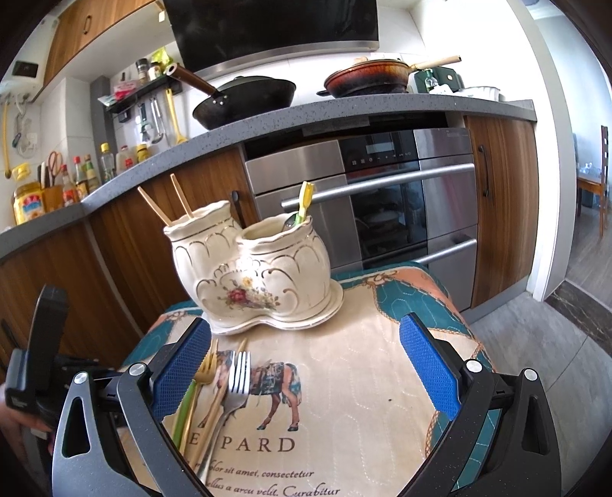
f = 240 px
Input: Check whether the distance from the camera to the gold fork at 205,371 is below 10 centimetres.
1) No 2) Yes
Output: 1)
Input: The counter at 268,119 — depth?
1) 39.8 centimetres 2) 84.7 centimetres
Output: 1)
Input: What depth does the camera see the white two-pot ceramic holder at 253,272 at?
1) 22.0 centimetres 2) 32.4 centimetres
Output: 1)
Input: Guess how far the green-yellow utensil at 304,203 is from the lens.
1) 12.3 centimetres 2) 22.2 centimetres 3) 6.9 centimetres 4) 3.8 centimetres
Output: 2)
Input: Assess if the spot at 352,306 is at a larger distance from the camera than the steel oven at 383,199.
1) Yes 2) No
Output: 2)
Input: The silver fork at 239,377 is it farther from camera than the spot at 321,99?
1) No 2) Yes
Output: 1)
